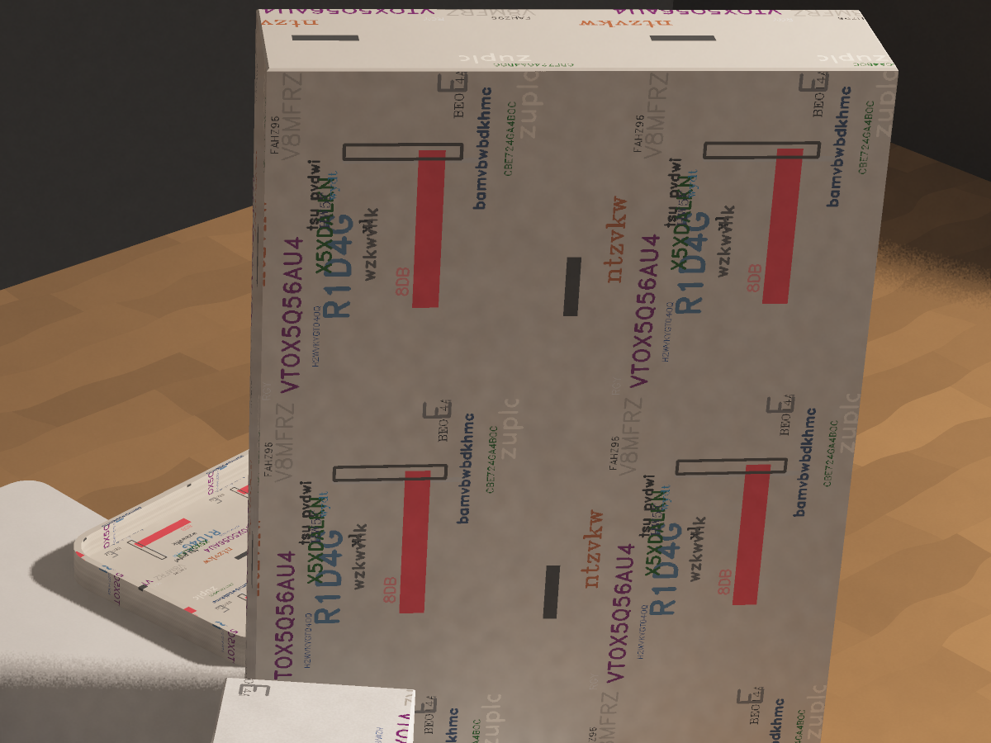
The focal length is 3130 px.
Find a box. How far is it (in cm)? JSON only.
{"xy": [561, 362], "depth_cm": 102.9}
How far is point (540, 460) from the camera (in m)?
1.04
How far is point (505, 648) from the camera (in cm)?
107.8
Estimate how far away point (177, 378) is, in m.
1.38
